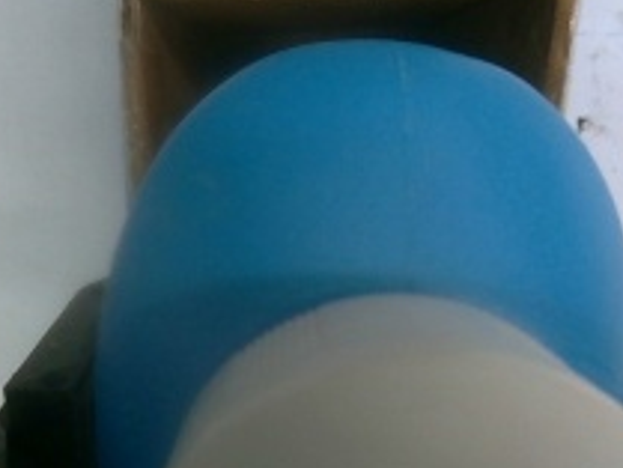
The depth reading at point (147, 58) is 153 millimetres.
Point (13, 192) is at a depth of 322 millimetres.
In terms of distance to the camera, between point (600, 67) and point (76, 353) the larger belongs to point (600, 67).
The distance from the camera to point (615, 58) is 312 millimetres.
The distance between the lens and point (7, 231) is 326 millimetres.
